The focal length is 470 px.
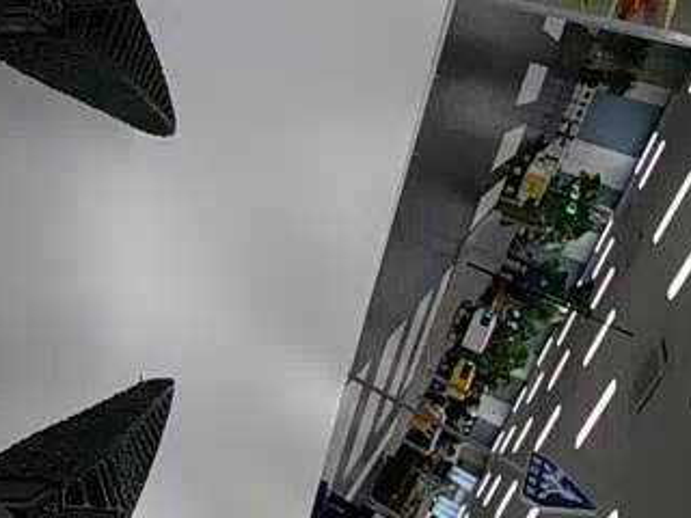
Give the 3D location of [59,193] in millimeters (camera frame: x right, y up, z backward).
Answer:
(-124, 29, -206)

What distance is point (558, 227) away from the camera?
8328 millimetres

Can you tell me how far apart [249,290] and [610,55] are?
12110mm

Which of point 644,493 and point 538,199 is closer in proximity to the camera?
point 644,493

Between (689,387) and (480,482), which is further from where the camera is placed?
(480,482)

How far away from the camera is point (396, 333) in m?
4.82

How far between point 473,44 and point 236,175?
359.0 centimetres

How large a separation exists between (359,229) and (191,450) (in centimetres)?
27.7

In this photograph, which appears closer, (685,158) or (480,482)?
(685,158)

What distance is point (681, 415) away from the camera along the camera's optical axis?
3924 millimetres

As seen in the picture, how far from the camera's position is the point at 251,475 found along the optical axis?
0.55 m

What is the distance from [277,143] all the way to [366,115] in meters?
0.13

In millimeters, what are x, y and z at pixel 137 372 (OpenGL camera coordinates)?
(-131, -72, -300)

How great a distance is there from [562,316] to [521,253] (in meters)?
1.64

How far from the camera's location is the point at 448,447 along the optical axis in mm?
8807

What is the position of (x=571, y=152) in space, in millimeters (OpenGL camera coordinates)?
(4992, 2365, -10105)

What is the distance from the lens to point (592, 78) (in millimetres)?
10022

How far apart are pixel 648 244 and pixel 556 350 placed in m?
3.33

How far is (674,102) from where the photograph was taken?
963.3cm

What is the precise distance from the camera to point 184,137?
255 mm

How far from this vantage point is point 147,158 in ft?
0.79

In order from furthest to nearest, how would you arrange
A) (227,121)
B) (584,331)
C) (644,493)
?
(584,331) > (644,493) > (227,121)

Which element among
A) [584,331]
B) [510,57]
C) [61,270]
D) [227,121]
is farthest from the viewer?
[584,331]
